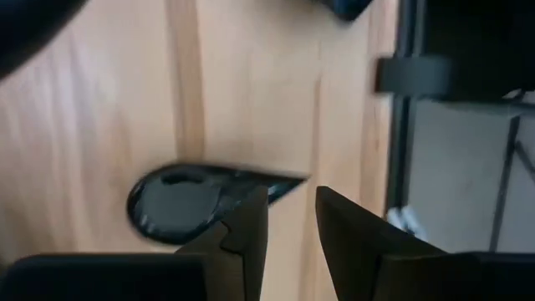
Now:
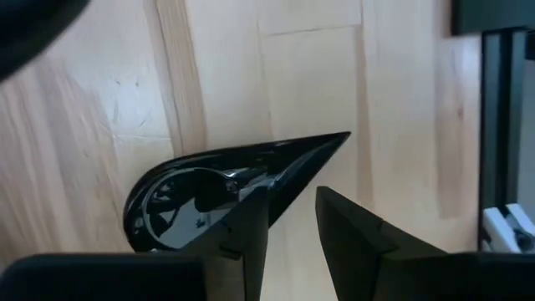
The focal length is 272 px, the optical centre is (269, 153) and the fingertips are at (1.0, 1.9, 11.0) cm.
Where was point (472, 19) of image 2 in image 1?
[389, 82]
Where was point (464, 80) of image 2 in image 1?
[381, 123]
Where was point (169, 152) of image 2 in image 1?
[174, 153]
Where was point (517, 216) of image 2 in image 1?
[406, 215]
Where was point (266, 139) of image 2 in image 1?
[248, 165]
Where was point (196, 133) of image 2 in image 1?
[196, 139]
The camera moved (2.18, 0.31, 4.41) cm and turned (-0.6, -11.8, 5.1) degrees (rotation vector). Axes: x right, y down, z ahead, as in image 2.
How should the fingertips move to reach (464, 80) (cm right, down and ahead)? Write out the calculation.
In image 1: (381, 123)
Lens distortion: small
Without the rotation = (381, 123) rotated by (0.6, 11.8, -5.1) degrees = (450, 103)
Parallax in y = 103 - 80 = 23 px
Pixels from centre = 103 - 153 = -50 px
Depth = (focal length · move down - pixels from centre · move ahead) / parallax = (272 · 0.31 - (-50) · 4.41) / 23 = (84.32 - (-220.5)) / 23 = 304.82 / 23 = 13.3 cm
Right of the camera = (x - centre x) · depth / focal length = (464 - 269) · 13.3 / 272 = 9.5 cm
Down from the camera = (y - centre y) · depth / focal length = (80 - 153) · 13.3 / 272 = -3.6 cm
From the fingertips = (right, down, depth) - fingertips = (9.5, -3.6, 13.3) - (1.0, 1.9, 11.0) = (8.5, -5.5, 2.3) cm
Between the fingers? no
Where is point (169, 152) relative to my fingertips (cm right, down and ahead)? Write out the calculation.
In image 1: (174, 153)
Lens distortion: small
Without the rotation = (174, 153) rotated by (0.6, 11.8, -5.1) degrees = (234, 156)
Parallax in x = 234 - 169 = 65 px
Pixels from centre = 234 - 269 = -35 px
Depth = (focal length · move right - pixels from centre · move ahead) / parallax = (272 · 2.18 - (-35) · 4.41) / 65 = (592.96 - (-154.35)) / 65 = 747.31 / 65 = 11.5 cm
Right of the camera = (x - centre x) · depth / focal length = (169 - 269) · 11.5 / 272 = -4.2 cm
Down from the camera = (y - centre y) · depth / focal length = (152 - 153) · 11.5 / 272 = 0.0 cm
From the fingertips = (right, down, depth) - fingertips = (-4.2, 0.0, 11.5) - (1.0, 1.9, 11.0) = (-5.2, -1.9, 0.5) cm
Between the fingers? no
